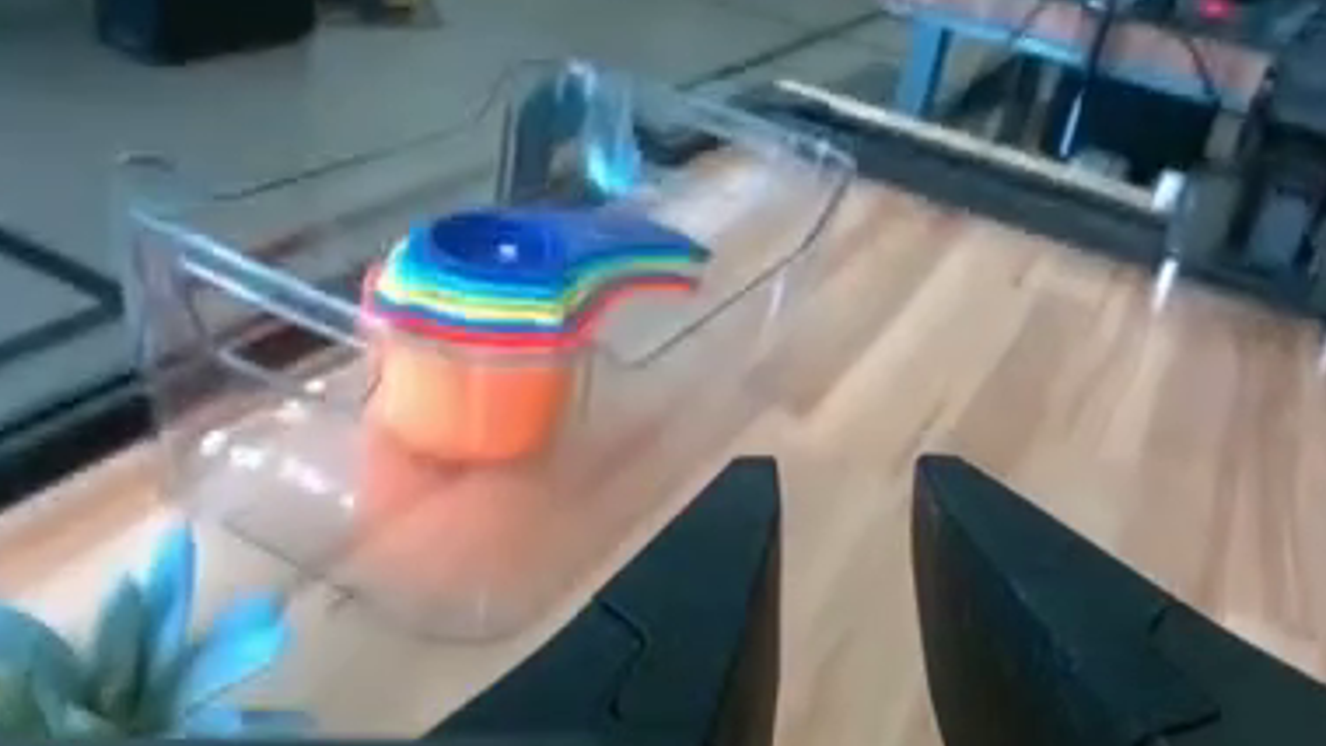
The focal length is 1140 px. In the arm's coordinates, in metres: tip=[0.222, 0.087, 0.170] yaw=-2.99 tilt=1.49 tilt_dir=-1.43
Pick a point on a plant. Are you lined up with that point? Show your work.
Plant: pixel (141, 688)
Going straight down, the gripper lands: below the image
Offset right in the image ≈ -0.102 m
Offset up in the image ≈ 0.059 m
Image right, in the arm's axes = (cos(yaw), sin(yaw)) = (cos(-2.99), sin(-2.99)) = (-0.989, -0.151)
Image up, in the arm's axes = (-sin(yaw), cos(yaw)) = (0.151, -0.989)
Move = offset right * image right + offset up * image up = -0.102 * (-0.989, -0.151) + 0.059 * (0.151, -0.989) = (0.110, -0.043) m
Goal = tip + move = (0.222, 0.087) + (0.110, -0.043) = (0.332, 0.044) m
Distance to move = sqrt(0.110^2 + (-0.043)^2) = 0.118 m
Lined up (within 0.02 m)? 0.118 >= 0.02, so no
